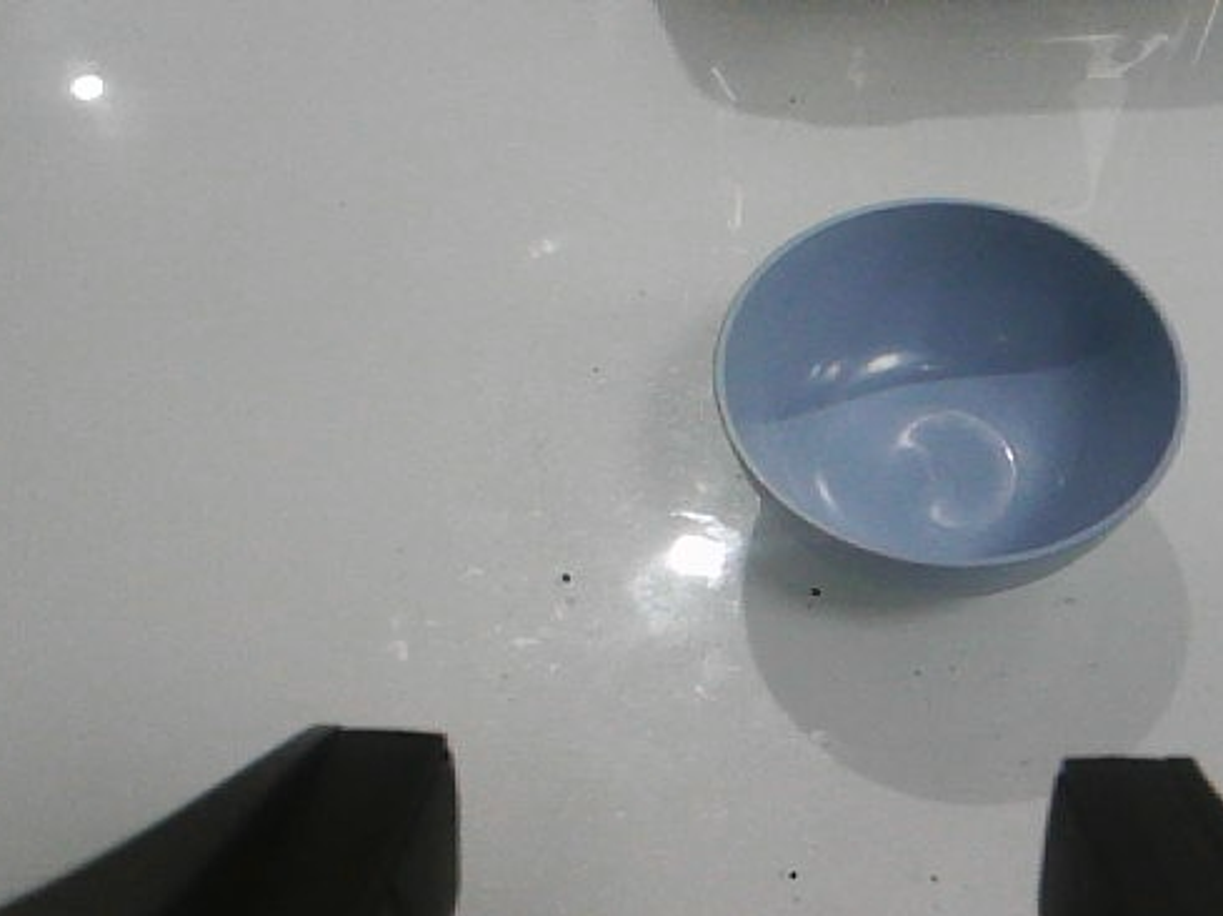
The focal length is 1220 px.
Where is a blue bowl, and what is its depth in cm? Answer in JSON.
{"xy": [949, 381], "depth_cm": 41.5}
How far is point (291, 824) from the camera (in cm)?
9.6
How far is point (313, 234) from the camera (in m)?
0.464
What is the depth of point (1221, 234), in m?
0.453
